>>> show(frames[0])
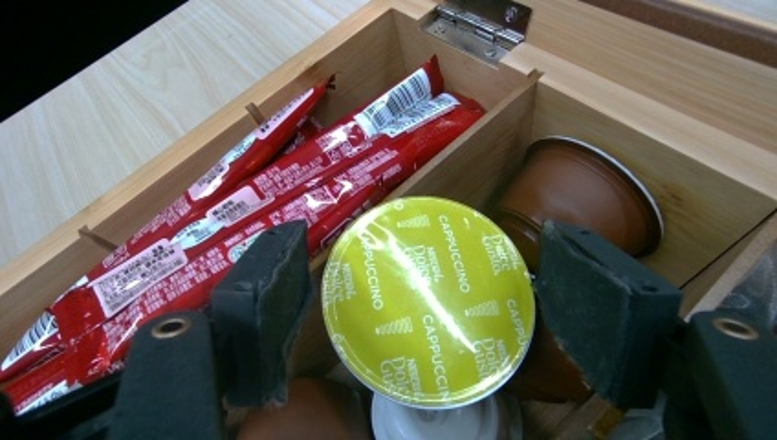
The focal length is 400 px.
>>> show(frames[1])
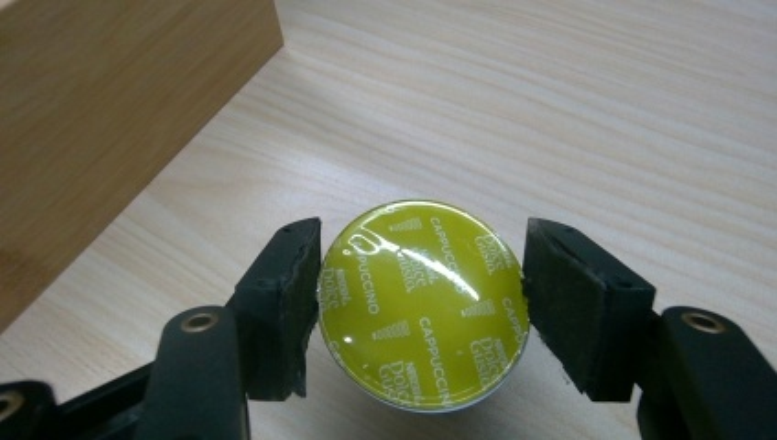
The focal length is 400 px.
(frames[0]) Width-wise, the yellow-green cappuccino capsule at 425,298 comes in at 0.047 meters.
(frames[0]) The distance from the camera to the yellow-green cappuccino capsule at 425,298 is 0.096 meters.
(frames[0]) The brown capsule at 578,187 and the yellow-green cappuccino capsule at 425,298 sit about 0.061 meters from each other.
